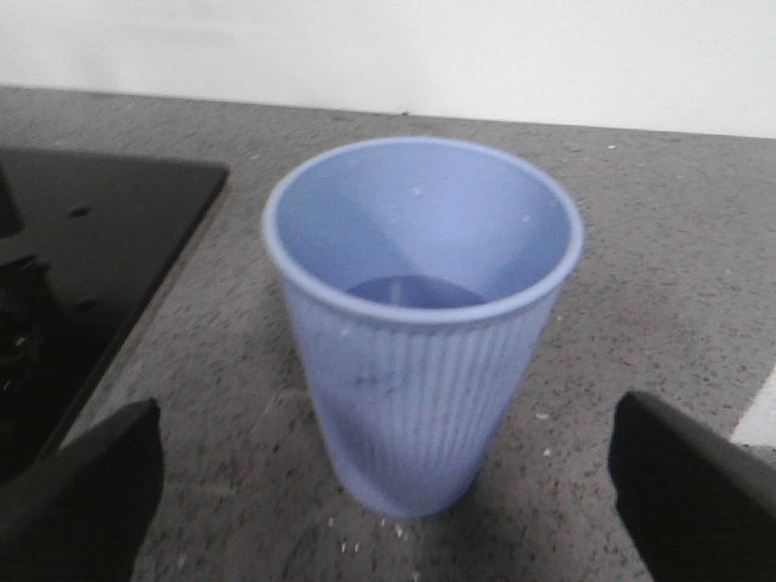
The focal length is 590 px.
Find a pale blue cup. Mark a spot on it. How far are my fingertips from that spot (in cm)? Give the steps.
Where the fingertips would meet: pixel (396, 439), depth ≈ 11.7 cm
Pale blue cup: pixel (421, 321), depth ≈ 12.5 cm
Forward = object depth - fingertip depth = 12.5 - 11.7 = 0.8 cm
Right of the fingertips ≈ 0.5 cm
Down from the fingertips ≈ -2.3 cm
Straight-line distance = √(forward² + right² + down²) = √(0.8² + 0.5² + (-2.3)²) = 2.5 cm
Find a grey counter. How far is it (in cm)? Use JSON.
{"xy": [680, 267], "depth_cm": 32.1}
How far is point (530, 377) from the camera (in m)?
0.257
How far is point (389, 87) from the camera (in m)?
0.435
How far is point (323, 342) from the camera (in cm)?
14.2
